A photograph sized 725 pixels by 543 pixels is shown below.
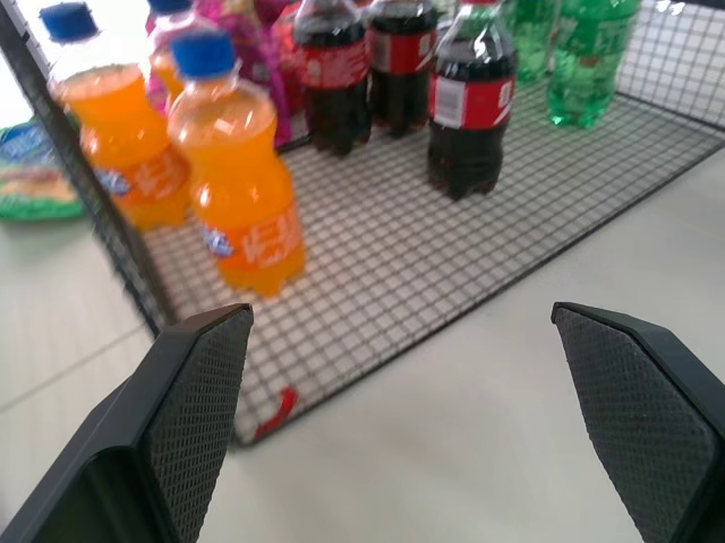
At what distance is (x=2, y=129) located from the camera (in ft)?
1.572

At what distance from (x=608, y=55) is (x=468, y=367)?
30.4 centimetres

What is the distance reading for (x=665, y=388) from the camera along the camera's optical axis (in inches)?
2.65

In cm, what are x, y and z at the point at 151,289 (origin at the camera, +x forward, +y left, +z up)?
(16.5, 7.8, -0.5)

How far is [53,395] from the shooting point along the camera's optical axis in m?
0.266

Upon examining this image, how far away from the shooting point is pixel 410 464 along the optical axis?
0.711ft

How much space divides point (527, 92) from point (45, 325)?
19.51 inches

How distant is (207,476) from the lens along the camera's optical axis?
0.253 feet

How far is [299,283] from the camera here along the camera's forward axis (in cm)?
31.4

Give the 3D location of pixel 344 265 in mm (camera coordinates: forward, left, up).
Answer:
(323, 13, 7)

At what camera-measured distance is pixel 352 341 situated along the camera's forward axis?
0.274 metres

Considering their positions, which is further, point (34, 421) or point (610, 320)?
point (34, 421)

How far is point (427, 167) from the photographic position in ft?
1.310

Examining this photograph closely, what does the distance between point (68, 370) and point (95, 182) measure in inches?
7.15

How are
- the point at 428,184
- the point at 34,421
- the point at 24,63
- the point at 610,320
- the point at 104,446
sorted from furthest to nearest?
the point at 428,184, the point at 34,421, the point at 24,63, the point at 610,320, the point at 104,446

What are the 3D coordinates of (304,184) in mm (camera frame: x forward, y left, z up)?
(397, 52, 80)

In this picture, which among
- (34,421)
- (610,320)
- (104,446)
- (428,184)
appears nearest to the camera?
(104,446)

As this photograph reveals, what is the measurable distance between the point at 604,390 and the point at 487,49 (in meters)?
0.265

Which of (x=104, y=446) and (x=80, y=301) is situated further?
(x=80, y=301)

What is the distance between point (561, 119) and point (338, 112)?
0.215 metres

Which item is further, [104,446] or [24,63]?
[24,63]

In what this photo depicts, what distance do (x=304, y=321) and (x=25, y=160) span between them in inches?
14.58

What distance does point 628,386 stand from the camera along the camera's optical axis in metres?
0.077
